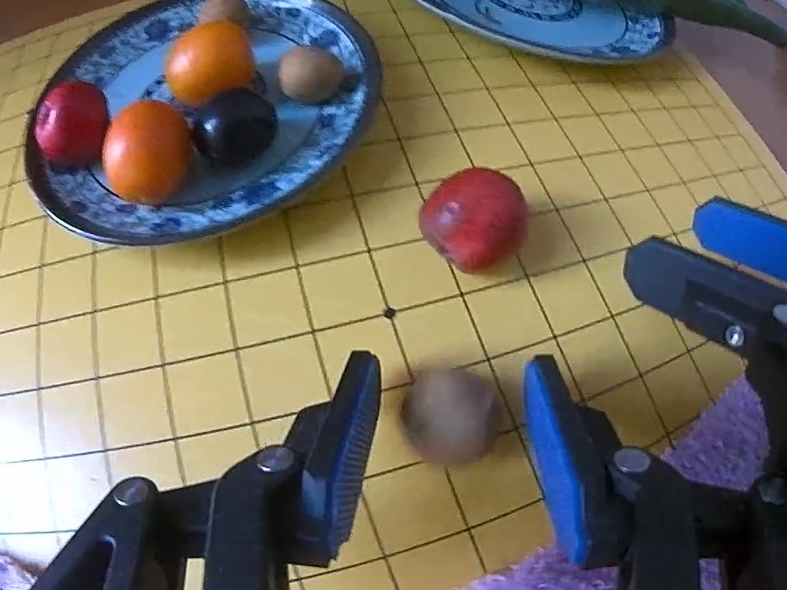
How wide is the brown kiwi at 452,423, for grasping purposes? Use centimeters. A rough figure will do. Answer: 3 cm
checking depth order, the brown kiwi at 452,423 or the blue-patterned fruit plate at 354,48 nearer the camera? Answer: the brown kiwi
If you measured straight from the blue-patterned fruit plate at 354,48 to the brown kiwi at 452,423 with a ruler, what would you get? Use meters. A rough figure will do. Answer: 0.15 m
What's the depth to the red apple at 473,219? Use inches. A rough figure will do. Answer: 5 in
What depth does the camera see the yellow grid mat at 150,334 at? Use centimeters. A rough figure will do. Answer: 13 cm
